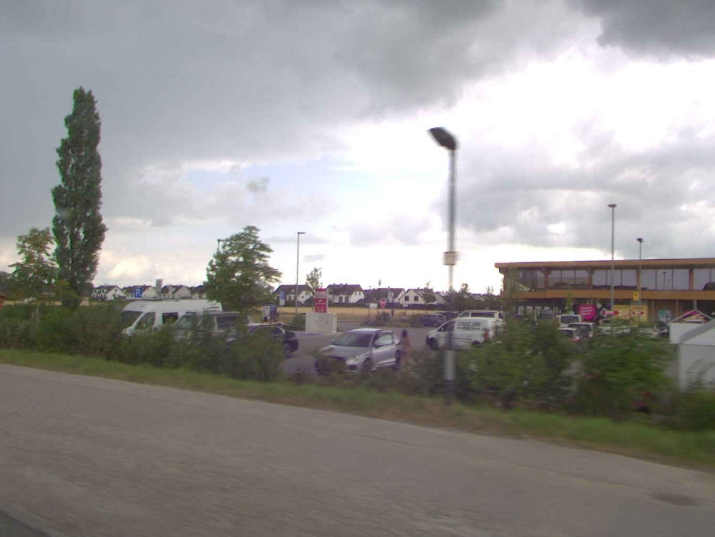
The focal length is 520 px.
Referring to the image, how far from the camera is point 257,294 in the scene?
1619 centimetres

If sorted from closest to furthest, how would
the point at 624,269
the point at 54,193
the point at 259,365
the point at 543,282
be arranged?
the point at 259,365 < the point at 54,193 < the point at 624,269 < the point at 543,282

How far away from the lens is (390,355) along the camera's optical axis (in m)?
18.7

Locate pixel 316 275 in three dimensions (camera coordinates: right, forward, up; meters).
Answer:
(-4.93, 63.10, -0.82)

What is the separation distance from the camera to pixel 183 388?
10083 mm

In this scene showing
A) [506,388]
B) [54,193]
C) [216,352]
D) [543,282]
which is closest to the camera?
[506,388]

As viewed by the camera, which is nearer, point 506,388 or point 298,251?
point 506,388

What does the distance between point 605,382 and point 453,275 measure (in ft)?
12.4

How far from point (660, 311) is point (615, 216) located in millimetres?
34299

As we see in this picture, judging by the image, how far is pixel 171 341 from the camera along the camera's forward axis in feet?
59.1

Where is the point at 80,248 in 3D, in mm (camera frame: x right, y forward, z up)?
(-21478, 41562, 1410)

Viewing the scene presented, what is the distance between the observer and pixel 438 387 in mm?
11435

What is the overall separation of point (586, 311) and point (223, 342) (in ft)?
180

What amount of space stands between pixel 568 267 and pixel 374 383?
6392 cm

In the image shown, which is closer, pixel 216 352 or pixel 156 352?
pixel 216 352

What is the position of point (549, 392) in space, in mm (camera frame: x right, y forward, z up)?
(4033, 10585, -2492)

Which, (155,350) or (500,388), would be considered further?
(155,350)

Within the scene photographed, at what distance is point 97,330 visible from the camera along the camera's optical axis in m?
18.7

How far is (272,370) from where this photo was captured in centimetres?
1377

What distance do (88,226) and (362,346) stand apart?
30131 mm

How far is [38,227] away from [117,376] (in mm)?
15918

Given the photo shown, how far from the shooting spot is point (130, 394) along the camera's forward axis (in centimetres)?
934

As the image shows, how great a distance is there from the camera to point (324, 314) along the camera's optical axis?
4170cm
